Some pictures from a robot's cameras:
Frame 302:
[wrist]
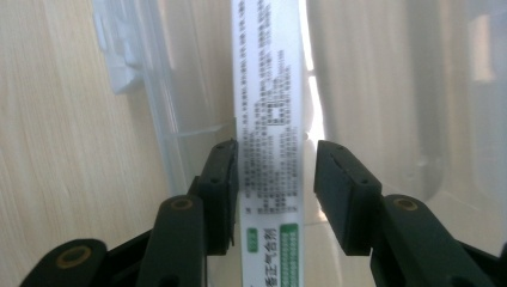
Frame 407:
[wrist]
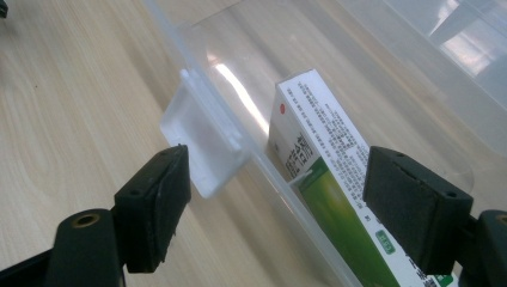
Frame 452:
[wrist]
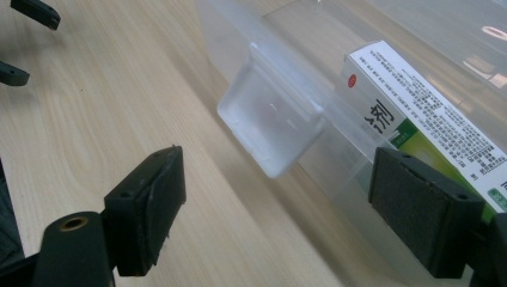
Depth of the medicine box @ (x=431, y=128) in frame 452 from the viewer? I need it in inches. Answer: 5
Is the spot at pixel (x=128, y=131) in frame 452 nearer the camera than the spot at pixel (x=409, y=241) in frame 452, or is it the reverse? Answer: spot at pixel (x=409, y=241) in frame 452
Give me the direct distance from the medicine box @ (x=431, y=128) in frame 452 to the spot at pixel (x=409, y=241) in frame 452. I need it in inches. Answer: 3
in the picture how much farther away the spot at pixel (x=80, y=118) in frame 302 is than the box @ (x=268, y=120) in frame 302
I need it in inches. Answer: 5
